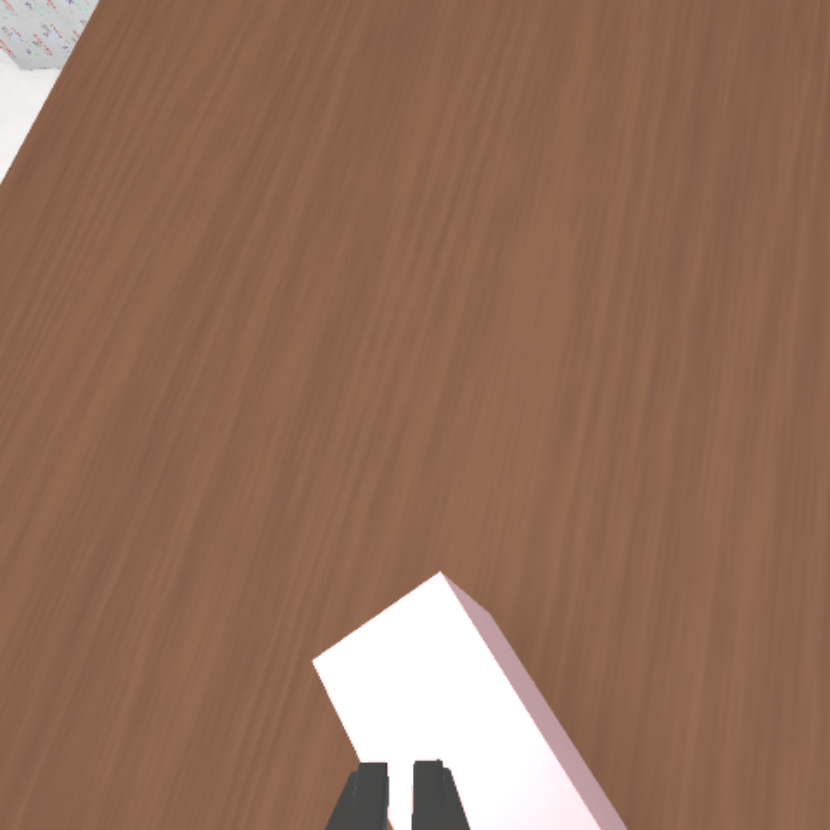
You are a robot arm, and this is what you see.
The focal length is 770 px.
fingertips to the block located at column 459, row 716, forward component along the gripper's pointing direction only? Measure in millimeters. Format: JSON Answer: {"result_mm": 47}
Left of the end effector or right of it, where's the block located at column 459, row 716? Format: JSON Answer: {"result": "right"}
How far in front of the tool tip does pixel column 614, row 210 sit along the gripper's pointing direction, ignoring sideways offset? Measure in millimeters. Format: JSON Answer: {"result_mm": 218}
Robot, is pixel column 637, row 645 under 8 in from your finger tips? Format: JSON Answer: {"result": true}
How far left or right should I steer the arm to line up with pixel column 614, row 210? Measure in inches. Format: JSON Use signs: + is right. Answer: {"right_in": 3.7}
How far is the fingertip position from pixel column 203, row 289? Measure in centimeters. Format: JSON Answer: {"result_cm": 30.8}
